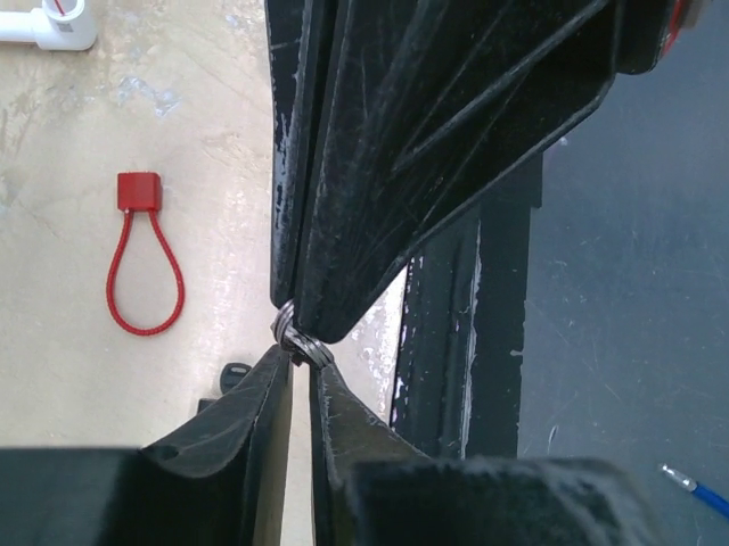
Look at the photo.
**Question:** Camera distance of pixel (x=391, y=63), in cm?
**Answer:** 6.8 centimetres

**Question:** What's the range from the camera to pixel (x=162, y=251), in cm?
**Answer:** 40.7 centimetres

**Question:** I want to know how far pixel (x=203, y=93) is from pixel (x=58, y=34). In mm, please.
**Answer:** 129 millimetres

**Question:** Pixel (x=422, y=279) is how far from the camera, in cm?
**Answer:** 44.9 centimetres

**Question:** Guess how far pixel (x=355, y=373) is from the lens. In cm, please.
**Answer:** 41.9 centimetres

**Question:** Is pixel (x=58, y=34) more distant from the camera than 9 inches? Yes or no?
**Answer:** yes

